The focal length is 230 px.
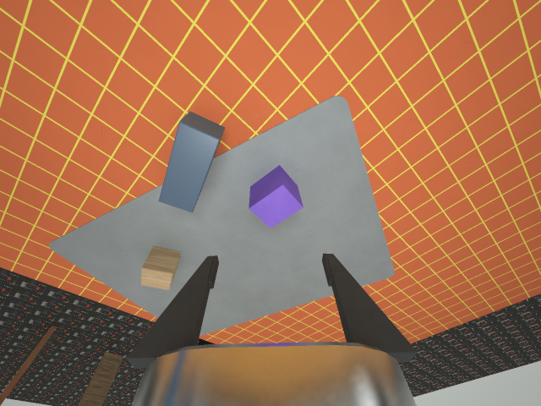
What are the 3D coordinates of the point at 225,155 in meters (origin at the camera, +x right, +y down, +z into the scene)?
(-0.051, -0.054, 0.253)

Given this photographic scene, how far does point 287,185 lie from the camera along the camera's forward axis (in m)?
0.239

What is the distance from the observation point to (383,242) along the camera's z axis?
0.343 meters

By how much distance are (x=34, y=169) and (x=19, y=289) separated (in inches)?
83.36

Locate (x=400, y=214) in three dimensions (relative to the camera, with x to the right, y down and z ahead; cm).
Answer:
(18.1, 1.6, 31.5)

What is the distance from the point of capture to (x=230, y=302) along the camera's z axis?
1.371 ft

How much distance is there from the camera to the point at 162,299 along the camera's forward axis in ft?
1.329

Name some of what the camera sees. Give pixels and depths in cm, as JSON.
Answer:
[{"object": "block", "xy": [190, 161], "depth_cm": 21.5}]

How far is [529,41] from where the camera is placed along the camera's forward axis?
0.204m

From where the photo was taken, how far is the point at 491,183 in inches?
11.45

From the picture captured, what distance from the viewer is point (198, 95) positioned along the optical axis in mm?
219

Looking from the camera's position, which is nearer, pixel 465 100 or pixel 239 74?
pixel 239 74

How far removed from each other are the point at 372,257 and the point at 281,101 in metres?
0.278

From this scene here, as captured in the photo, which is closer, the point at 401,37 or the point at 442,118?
the point at 401,37

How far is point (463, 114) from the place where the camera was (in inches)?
9.43

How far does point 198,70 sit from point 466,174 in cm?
33.2

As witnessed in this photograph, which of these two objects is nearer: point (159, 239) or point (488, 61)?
point (488, 61)

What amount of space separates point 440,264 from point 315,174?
0.959 feet
